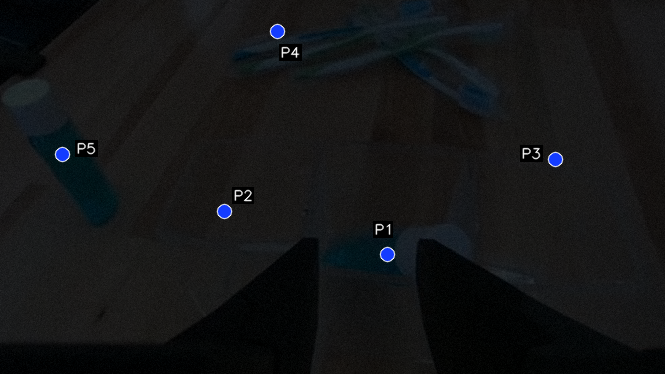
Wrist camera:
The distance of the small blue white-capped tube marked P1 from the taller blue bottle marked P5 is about 0.187 metres.
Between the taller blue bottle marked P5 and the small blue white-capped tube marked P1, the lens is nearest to the small blue white-capped tube.
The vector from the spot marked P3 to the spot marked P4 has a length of 0.270 metres.
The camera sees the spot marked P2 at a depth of 0.276 metres.
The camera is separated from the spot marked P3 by 0.303 metres.
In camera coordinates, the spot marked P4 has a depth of 0.417 metres.
